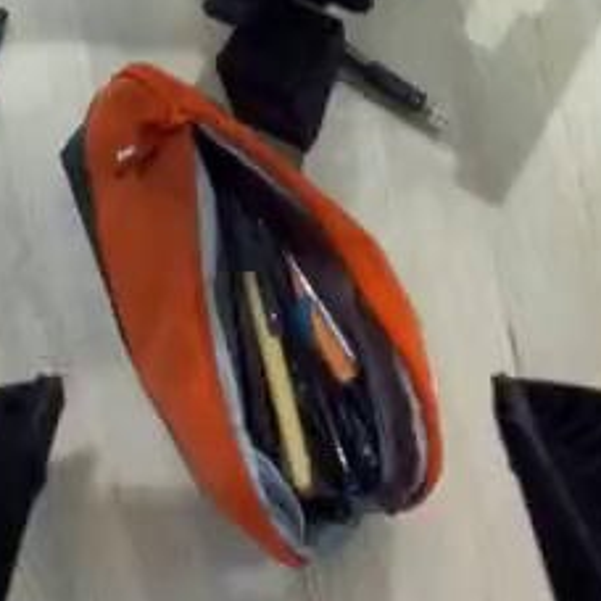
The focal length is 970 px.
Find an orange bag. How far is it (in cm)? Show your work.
Location: (162, 151)
Opposite edges: (135, 67), (363, 513)
Span in pixels = sqrt((363 - 135)**2 + (513 - 67)**2) = 501 px
Real span ~ 21.5 cm
Depth = focal length * real span / span in pixels = 970 * 21.5 / 501 = 41.6 cm
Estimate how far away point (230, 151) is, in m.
0.385
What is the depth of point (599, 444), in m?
0.149
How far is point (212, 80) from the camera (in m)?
0.479
